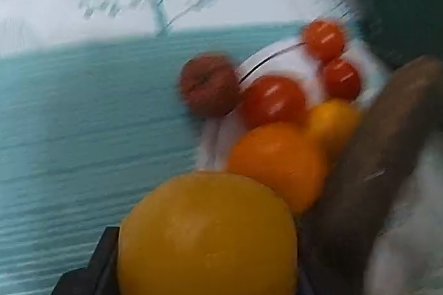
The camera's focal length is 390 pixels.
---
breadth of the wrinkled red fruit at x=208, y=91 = 2.9 cm.
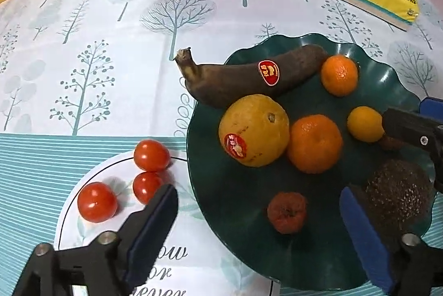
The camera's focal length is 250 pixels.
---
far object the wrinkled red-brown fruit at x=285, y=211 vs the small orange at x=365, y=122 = The small orange.
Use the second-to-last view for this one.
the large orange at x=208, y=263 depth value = 8.8 cm.
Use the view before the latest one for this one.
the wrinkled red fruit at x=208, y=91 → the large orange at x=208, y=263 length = 10.7 cm.
